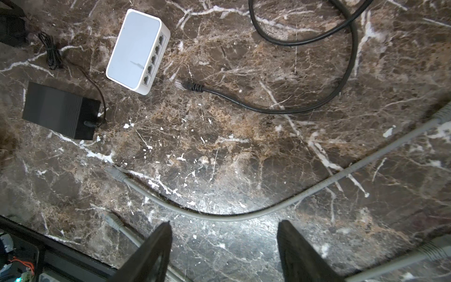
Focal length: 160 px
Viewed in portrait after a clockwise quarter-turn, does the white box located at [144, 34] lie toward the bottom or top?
top
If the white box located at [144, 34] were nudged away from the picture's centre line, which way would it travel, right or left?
left
